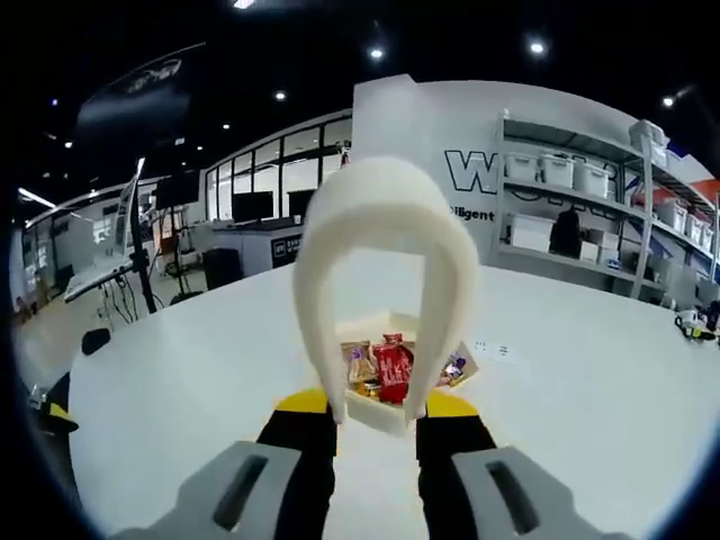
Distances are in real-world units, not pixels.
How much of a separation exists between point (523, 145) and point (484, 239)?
1.086 metres

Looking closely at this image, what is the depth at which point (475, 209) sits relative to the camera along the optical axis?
213.2 centimetres

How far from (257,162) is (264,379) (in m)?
4.972

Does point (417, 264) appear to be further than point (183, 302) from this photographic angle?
Yes

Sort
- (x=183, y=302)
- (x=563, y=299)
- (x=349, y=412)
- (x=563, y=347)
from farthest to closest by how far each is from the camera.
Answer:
1. (x=563, y=299)
2. (x=183, y=302)
3. (x=563, y=347)
4. (x=349, y=412)

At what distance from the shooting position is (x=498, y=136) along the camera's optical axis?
1.403 metres

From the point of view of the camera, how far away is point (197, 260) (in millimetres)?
3352

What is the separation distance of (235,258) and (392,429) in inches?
95.78

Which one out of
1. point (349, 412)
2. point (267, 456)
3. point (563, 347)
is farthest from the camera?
point (563, 347)

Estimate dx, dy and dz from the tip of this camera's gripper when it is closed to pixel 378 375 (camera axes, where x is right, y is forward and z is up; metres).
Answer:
(-0.006, 0.134, -0.051)

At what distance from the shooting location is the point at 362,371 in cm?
27.1

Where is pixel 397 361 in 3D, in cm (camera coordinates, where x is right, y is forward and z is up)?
(2.9, 27.7, -9.5)

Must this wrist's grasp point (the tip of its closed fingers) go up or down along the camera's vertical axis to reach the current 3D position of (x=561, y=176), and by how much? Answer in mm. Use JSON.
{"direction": "up", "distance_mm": 920}

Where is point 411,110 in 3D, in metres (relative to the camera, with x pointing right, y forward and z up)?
(0.405, 2.046, 1.871)

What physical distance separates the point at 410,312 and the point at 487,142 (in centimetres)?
229.1

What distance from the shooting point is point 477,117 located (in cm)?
182.1

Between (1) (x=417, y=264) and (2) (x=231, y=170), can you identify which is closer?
(1) (x=417, y=264)

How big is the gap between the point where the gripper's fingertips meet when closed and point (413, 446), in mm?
134

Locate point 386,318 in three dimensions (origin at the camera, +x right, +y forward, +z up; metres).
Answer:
(0.022, 0.401, -0.061)

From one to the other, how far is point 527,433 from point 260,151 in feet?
16.964

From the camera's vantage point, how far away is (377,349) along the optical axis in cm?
30.0

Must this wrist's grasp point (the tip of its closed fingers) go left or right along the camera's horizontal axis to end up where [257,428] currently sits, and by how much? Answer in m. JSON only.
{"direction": "left", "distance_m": 0.139}

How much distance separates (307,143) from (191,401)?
159.94 inches

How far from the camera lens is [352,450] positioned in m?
0.191

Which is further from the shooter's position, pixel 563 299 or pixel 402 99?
pixel 402 99

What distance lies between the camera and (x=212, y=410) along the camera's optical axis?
207 mm

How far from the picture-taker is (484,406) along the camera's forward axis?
240 millimetres
